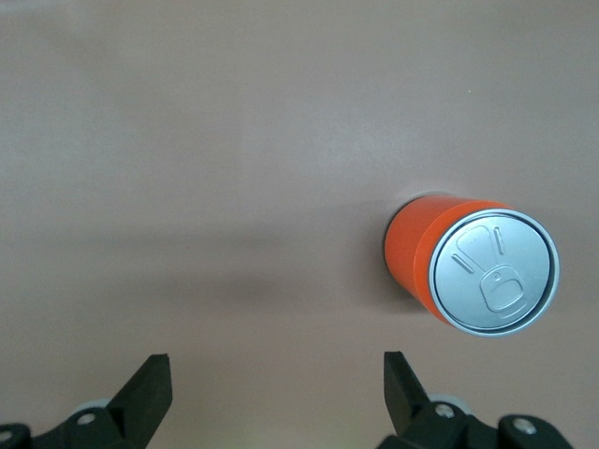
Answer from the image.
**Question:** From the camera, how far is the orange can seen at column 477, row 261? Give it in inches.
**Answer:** 17.5 inches.

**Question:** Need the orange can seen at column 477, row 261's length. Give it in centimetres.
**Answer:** 25.0 centimetres.

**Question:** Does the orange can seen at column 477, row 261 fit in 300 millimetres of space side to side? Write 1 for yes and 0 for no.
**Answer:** 1

